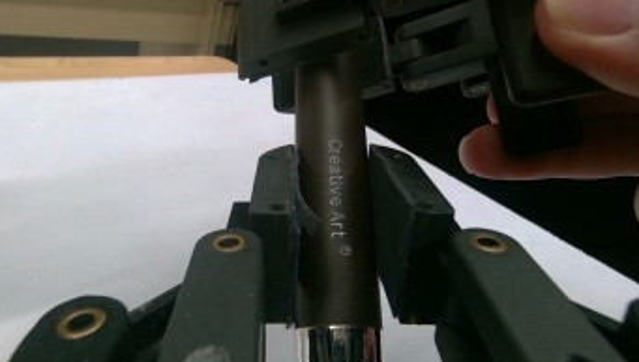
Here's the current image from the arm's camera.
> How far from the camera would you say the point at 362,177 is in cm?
9.1 centimeters
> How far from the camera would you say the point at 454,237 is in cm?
7.1 centimeters
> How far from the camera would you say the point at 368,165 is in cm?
9.3 centimeters
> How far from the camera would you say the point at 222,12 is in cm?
150.8 centimeters
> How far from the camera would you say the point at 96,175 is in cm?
23.5 centimeters
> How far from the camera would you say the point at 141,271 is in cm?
18.8 centimeters
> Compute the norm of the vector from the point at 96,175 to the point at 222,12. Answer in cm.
144.2 centimeters
